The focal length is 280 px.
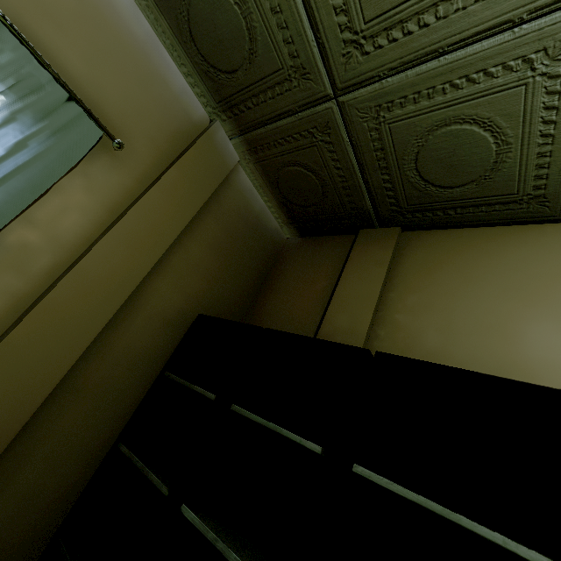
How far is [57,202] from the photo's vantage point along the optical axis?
51.9 inches

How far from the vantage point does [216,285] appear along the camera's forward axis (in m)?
2.07

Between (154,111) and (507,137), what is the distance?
1.86m

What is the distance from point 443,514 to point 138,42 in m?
2.45

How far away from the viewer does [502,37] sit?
1.07 meters

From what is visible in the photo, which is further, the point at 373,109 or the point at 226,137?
the point at 226,137

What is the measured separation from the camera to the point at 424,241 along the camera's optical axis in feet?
6.18

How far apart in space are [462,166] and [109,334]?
211cm

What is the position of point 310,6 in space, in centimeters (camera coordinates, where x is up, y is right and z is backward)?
(121, 13, -124)

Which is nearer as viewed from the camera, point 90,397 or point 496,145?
point 496,145

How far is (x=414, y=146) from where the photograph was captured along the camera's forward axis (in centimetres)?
153

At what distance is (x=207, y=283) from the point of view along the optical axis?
2.00 m

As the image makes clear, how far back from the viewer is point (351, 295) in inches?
72.0

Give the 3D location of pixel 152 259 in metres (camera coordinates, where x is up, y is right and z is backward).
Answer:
(0.13, -0.75, -1.65)

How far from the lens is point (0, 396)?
3.83 ft

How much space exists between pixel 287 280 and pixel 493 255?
4.48 feet

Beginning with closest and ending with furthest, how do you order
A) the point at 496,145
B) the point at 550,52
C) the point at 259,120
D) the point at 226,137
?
the point at 550,52 → the point at 496,145 → the point at 259,120 → the point at 226,137

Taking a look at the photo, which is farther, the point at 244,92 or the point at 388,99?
the point at 244,92

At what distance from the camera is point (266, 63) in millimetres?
1505

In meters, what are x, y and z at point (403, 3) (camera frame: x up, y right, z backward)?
(1.09, 0.49, -1.11)

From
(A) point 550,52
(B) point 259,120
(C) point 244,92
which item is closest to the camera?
(A) point 550,52

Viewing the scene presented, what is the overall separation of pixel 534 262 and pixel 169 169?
207cm

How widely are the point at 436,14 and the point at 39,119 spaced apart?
169 cm
